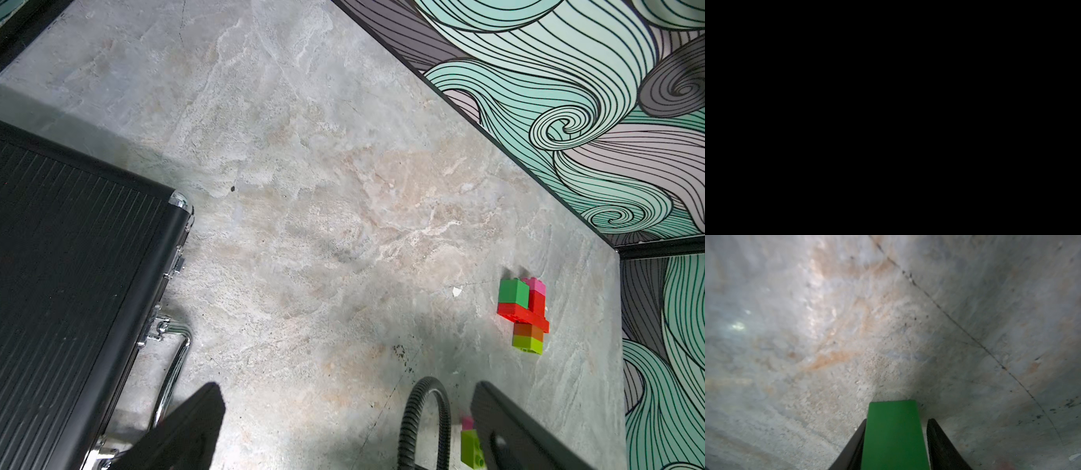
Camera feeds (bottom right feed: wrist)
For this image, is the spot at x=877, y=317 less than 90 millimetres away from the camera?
yes
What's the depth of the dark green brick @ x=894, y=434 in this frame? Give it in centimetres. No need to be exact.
Roughly 7 centimetres.
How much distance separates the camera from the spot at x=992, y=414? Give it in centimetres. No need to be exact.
I'd estimate 11 centimetres.
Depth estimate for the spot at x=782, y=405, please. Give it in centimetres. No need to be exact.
The camera is 9 centimetres from the spot at x=782, y=405.
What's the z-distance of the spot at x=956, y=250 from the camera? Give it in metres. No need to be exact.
Somewhere near 0.05 metres.
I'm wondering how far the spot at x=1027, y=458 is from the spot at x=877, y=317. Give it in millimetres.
My estimate is 238 millimetres.
